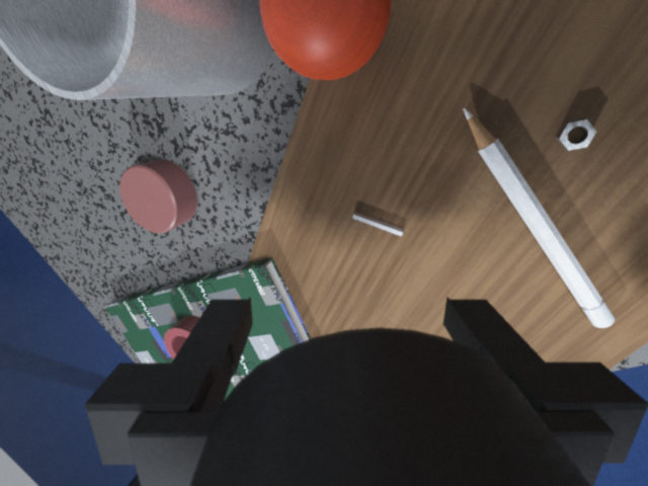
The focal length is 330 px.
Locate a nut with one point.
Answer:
(582,141)

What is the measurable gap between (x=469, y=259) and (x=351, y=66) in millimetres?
133

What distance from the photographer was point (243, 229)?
0.861 ft

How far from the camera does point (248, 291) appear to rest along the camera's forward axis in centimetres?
26.8

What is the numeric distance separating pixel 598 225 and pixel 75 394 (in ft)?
8.651

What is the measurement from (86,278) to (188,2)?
0.340 meters

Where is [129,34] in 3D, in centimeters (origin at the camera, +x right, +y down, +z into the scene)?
(-6.9, -7.3, 11.8)

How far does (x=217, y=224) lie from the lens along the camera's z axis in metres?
0.270

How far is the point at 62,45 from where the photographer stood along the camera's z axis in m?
0.160

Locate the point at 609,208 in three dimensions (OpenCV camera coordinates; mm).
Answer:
(148, -18, 173)

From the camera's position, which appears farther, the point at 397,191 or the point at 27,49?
the point at 397,191

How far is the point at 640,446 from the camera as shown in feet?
2.921

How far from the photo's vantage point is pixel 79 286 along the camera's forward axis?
377 millimetres

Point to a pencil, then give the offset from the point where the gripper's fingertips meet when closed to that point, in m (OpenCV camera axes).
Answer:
(540, 224), offset (0.106, -0.036, 0.052)

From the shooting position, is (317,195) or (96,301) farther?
(96,301)

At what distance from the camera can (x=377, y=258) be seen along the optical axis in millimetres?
231

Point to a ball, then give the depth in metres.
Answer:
(325, 33), 0.136 metres

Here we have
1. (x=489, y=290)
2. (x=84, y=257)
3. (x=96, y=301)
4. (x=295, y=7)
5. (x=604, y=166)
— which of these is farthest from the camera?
(x=96, y=301)

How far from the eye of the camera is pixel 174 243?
0.296m

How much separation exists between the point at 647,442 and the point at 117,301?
1.280m

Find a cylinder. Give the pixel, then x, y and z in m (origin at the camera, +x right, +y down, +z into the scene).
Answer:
[158,194], at (-0.121, -0.035, 0.245)
